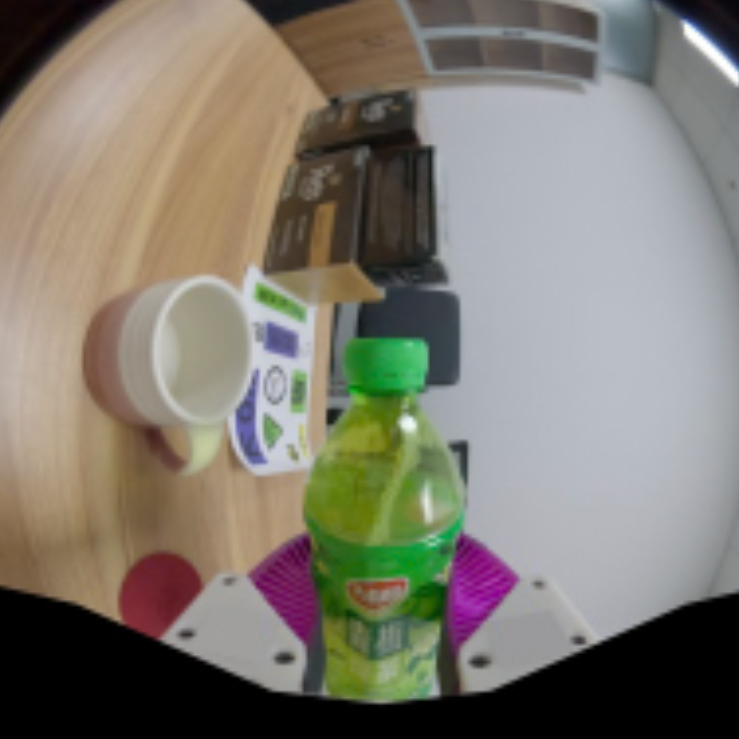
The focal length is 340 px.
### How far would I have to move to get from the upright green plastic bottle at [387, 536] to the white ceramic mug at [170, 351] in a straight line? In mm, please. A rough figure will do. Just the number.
178

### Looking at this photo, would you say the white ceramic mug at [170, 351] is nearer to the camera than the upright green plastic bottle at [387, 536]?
no

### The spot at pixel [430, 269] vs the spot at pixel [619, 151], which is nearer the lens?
spot at pixel [430, 269]

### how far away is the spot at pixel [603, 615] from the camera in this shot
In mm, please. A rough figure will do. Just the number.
1018

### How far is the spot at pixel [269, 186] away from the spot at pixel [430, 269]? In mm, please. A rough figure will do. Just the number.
186

